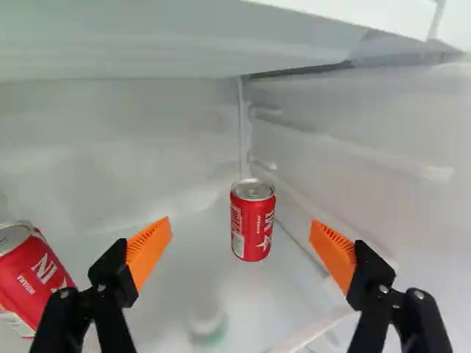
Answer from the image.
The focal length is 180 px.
What's the span of the red can at pixel <252, 196> along its longest direction? [mm] Roughly is fine. -> 110
Width across the red can at pixel <252, 196>, please. [mm] Roughly is fine. -> 52
I'd like to know which is nearer the camera: the red can at pixel <252, 196> or the fridge. -> red can
Kindly provide the distance between the fridge at pixel <141, 106> and the red can at pixel <252, 196>. [mm] Roughly is fine. -> 222
